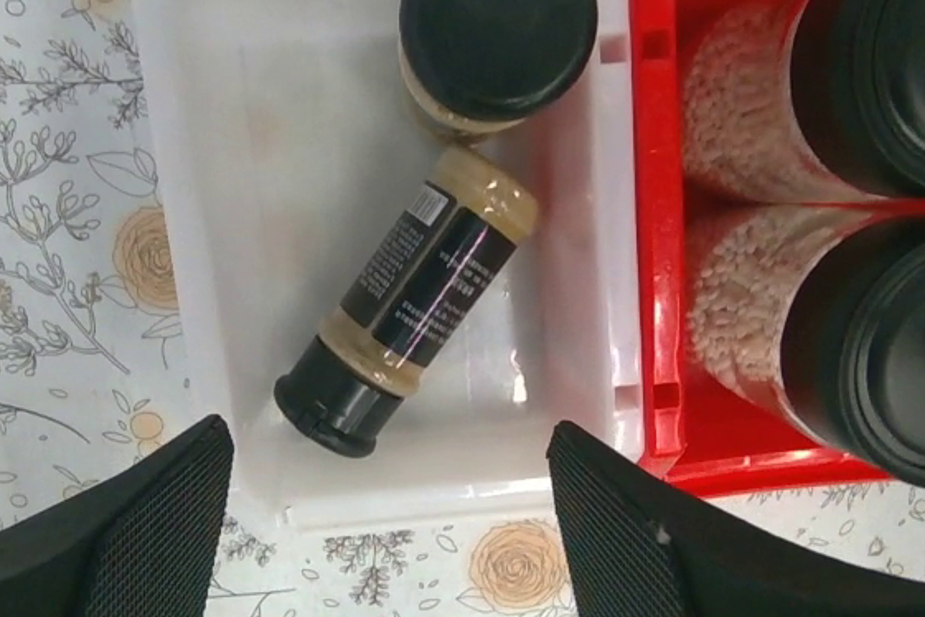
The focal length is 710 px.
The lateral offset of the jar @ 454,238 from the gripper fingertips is 1.8 cm right.
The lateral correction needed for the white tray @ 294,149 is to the left.
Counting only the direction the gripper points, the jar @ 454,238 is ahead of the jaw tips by 8.2 cm.
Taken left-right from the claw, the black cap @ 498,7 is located 2.2 cm right.
